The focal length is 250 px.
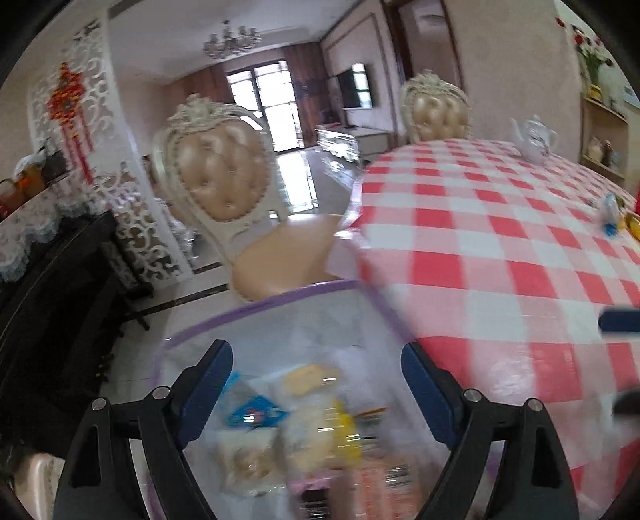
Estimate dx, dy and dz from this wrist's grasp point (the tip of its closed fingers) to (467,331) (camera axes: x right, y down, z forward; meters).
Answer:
(0.118, 0.009, 0.033)

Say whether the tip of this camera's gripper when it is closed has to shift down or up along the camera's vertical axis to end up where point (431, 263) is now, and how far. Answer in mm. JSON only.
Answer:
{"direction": "up", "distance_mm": 47}

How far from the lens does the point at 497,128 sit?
3.671ft

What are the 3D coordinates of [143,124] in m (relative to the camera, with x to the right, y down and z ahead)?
(-2.630, -2.310, 2.547)

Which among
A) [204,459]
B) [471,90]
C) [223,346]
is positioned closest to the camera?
[223,346]

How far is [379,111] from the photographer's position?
8.523ft

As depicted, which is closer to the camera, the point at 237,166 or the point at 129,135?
the point at 237,166

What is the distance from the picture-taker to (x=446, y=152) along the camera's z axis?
57.3cm

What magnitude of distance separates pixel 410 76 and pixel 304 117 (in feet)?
9.495

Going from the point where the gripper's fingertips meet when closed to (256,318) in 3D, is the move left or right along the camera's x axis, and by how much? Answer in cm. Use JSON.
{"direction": "left", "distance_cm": 6.4}

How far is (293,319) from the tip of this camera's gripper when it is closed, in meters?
0.146

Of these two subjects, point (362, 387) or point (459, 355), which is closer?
point (459, 355)

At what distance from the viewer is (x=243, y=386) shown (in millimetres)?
278

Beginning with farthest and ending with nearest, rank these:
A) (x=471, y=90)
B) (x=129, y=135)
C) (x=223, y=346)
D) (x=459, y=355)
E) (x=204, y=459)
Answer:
1. (x=471, y=90)
2. (x=129, y=135)
3. (x=204, y=459)
4. (x=459, y=355)
5. (x=223, y=346)

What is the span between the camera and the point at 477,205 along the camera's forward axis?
0.310 meters

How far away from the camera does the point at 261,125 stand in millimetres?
891

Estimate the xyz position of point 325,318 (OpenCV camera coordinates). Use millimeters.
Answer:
(10, 49, 281)

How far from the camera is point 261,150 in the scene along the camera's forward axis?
0.895 m

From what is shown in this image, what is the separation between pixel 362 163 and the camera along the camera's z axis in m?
2.846

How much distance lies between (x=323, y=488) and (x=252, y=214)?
91.6 centimetres

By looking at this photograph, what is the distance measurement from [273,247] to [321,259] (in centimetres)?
20.7

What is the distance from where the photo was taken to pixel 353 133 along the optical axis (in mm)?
2857

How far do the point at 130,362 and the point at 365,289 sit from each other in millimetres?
1552

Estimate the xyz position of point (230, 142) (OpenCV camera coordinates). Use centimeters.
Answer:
(-31.5, -49.0, 77.2)

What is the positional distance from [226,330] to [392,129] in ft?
10.142

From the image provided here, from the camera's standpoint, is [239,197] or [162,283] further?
[162,283]

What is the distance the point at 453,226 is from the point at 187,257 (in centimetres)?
181.0
